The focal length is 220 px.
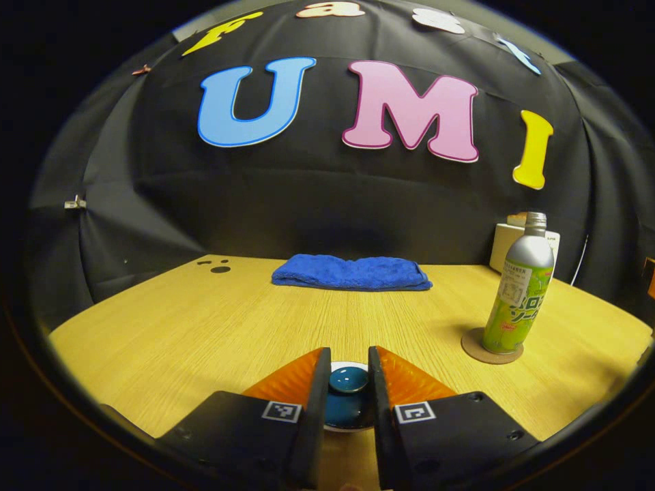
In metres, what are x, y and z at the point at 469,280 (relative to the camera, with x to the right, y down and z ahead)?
(0.362, 0.103, 0.479)

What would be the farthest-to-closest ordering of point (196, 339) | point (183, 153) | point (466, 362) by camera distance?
point (183, 153) > point (196, 339) > point (466, 362)

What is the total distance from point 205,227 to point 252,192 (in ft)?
0.691

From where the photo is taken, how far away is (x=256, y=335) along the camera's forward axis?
0.873ft

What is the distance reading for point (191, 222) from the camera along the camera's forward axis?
24.22 inches

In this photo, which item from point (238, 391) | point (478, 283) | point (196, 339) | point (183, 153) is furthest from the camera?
point (183, 153)

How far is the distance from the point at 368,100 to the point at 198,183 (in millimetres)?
540

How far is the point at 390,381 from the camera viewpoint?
88mm

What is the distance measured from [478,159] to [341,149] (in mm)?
395

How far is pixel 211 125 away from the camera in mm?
472

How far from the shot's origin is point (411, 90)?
42.3 cm

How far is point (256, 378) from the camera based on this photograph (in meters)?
0.182

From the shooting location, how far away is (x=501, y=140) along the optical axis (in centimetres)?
43.6

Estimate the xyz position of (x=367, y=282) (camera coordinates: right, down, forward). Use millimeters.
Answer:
(81, 87, 446)

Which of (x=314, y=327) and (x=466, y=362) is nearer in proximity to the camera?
(x=466, y=362)

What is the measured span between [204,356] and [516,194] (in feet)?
2.855

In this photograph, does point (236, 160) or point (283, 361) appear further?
point (236, 160)

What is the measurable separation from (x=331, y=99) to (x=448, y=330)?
2.074 feet

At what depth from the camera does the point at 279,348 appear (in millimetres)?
241

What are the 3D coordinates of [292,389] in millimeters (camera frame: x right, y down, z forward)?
(-20, 77, 83)

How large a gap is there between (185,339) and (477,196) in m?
0.762

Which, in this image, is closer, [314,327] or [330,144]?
[314,327]

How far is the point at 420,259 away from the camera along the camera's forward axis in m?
0.617
